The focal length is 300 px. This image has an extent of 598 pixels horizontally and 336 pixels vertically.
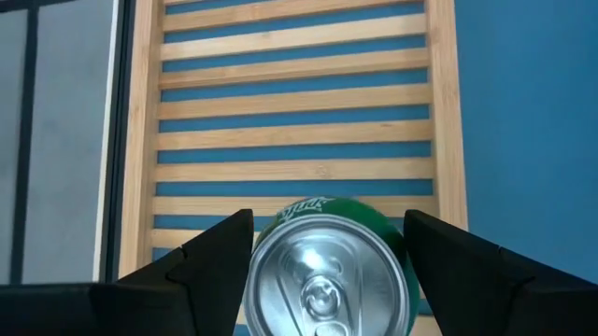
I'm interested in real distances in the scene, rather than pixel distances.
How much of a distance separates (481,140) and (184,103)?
0.676 ft

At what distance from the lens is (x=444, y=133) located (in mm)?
177

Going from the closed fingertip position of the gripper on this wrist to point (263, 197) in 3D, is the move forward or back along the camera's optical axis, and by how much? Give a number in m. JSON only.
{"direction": "forward", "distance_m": 0.100}

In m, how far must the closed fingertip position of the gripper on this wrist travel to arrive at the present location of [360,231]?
0.01

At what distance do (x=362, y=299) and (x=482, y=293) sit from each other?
51 millimetres

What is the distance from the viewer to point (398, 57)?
196 millimetres

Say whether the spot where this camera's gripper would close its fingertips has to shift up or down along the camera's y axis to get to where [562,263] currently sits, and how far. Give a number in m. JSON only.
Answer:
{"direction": "down", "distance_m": 0.039}

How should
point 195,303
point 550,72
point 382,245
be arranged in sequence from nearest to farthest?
1. point 195,303
2. point 382,245
3. point 550,72

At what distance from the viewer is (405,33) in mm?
196

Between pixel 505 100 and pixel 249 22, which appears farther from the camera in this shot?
pixel 249 22

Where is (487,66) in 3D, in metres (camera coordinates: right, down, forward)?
(0.119, -0.067, 0.192)

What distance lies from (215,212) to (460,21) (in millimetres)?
209

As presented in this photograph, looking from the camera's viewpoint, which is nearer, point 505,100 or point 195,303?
point 195,303

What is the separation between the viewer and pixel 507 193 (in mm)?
190

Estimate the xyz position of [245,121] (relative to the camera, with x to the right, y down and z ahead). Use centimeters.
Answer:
(-4.0, -3.4, 21.4)

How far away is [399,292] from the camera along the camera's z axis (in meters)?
0.11

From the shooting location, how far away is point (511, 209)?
190 mm

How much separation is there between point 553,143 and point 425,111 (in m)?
0.08

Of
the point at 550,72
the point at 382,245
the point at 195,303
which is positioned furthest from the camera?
the point at 550,72

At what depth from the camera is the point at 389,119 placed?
19.7 centimetres

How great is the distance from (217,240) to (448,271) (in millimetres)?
62

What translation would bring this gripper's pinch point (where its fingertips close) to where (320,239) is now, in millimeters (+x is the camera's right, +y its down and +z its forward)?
(-3, 7, 4)

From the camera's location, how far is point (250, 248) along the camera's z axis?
0.10m

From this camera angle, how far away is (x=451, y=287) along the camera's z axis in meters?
0.08

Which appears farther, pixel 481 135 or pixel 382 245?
pixel 481 135

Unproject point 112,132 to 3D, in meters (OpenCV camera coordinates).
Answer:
(-0.142, -0.029, 0.225)

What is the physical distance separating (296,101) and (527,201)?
0.16 metres
